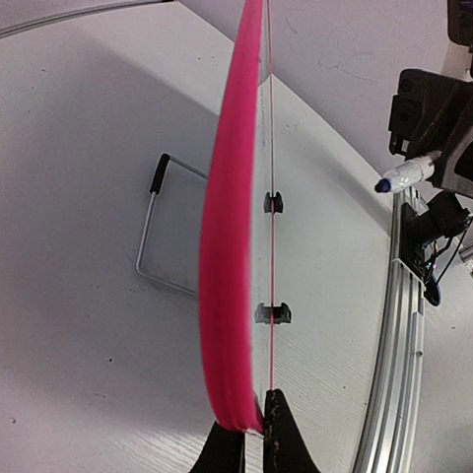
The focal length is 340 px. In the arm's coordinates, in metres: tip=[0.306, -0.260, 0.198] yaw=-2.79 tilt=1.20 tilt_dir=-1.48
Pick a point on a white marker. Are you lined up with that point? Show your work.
White marker: at (416, 169)
Spot straight below the gripper: (123, 425)
Gap right in the image ≈ 0.031 m
Gap up in the image ≈ 0.070 m
Image right, in the arm's axes = (cos(yaw), sin(yaw)) = (cos(-2.79), sin(-2.79)) = (-0.939, -0.344)
Image up, in the arm's axes = (-sin(yaw), cos(yaw)) = (0.344, -0.939)
Move = gap right * image right + gap up * image up = 0.031 * (-0.939, -0.344) + 0.070 * (0.344, -0.939) = (-0.005, -0.076) m
Target = tip + move = (0.306, -0.260) + (-0.005, -0.076) = (0.301, -0.336) m
Length of the move = sqrt((-0.005)^2 + (-0.076)^2) = 0.076 m
Lined up (within 0.02 m)? 0.076 >= 0.02, so no
